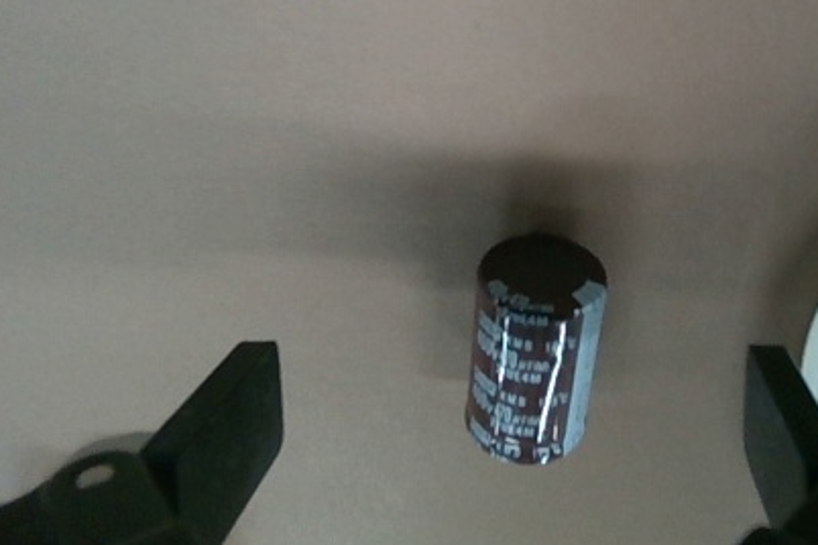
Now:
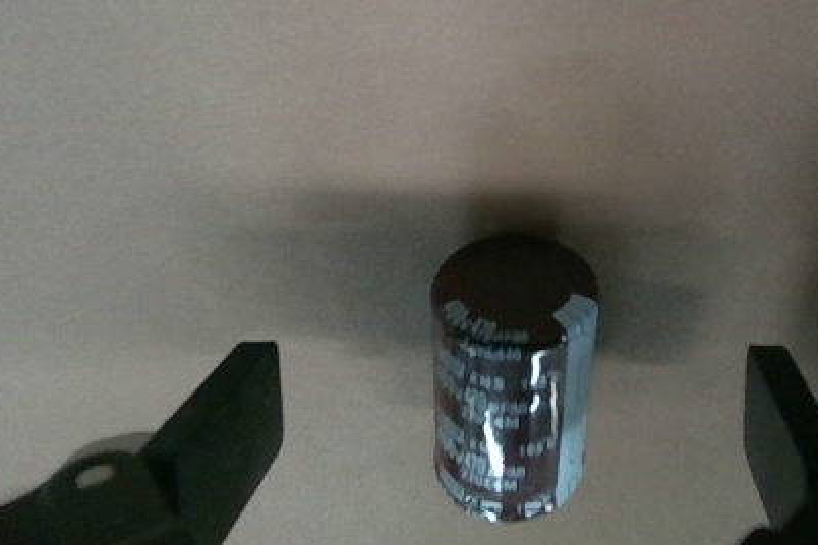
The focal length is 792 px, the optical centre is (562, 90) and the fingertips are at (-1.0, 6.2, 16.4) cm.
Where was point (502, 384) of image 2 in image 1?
[531, 346]
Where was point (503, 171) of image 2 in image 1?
[537, 170]
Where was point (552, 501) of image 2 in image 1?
[560, 448]
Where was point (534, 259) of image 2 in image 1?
[559, 254]
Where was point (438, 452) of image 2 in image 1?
[470, 404]
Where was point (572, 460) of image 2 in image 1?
[578, 417]
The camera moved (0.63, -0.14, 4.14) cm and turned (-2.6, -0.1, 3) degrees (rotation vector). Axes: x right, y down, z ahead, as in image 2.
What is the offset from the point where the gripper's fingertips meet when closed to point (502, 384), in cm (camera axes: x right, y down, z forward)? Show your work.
Match in image 1: (531, 346)
Lens distortion: small
With the camera's turn undone = (531, 346) rotated by (2.6, 0.1, -3) degrees = (545, 308)
Parallax in y = 308 - 384 = -76 px
Pixels from centre = 308 - 90 = 218 px
Depth = (focal length · move down - pixels from centre · move ahead) / parallax = (792 · (-0.14) - 218 · 4.14) / (-76) = (-110.88 - 902.52) / (-76) = -1013.4 / (-76) = 13.3 cm
Right of the camera = (x - centre x) · depth / focal length = (502 - 562) · 13.3 / 792 = -1.0 cm
Down from the camera = (y - centre y) · depth / focal length = (384 - 90) · 13.3 / 792 = 4.9 cm
From the fingertips = (right, down, depth) - fingertips = (-1.0, 4.9, 13.3) - (-1.0, 6.2, 16.4) = (0.0, -1.3, -3.1) cm
Is that point where the fingertips would close? maybe
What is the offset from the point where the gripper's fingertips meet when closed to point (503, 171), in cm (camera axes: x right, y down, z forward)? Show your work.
Match in image 1: (537, 170)
Lens distortion: small
With the camera's turn undone = (537, 170) rotated by (2.6, 0.1, -3) degrees = (542, 135)
Parallax in x = 542 - 503 = 39 px
Pixels from centre = 542 - 562 = -20 px
Depth = (focal length · move right - pixels from centre · move ahead) / parallax = (792 · 0.63 - (-20) · 4.14) / 39 = (498.96 - (-82.8)) / 39 = 581.76 / 39 = 14.9 cm
Right of the camera = (x - centre x) · depth / focal length = (503 - 562) · 14.9 / 792 = -1.1 cm
Down from the camera = (y - centre y) · depth / focal length = (171 - 90) · 14.9 / 792 = 1.5 cm
From the fingertips = (right, down, depth) - fingertips = (-1.1, 1.5, 14.9) - (-1.0, 6.2, 16.4) = (-0.1, -4.7, -1.5) cm
Is that point where the fingertips would close? no
